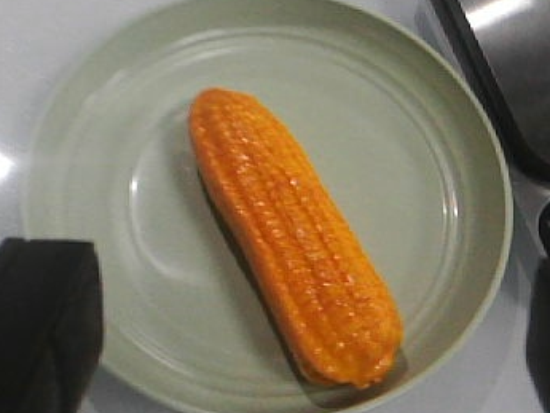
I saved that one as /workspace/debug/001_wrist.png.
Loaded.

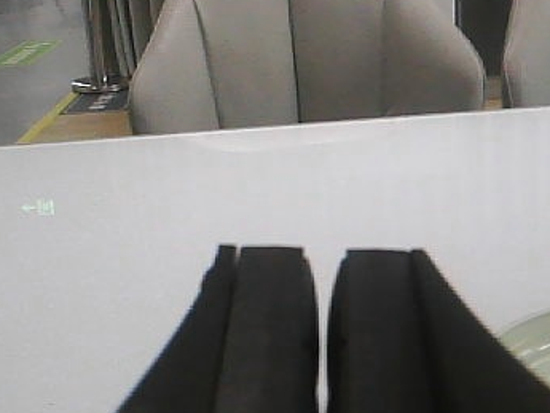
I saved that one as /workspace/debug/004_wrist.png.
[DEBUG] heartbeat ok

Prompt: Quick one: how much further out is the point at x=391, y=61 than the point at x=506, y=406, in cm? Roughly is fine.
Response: 103cm

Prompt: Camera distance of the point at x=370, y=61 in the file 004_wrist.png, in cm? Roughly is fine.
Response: 113cm

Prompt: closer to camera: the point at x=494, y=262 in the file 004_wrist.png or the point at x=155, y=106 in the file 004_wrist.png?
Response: The point at x=494, y=262 in the file 004_wrist.png

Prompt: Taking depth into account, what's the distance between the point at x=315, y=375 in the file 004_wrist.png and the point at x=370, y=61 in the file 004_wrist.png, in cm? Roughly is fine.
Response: 107cm

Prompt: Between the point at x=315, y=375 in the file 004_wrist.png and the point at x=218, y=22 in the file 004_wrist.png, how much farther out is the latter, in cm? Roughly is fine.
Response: 102cm

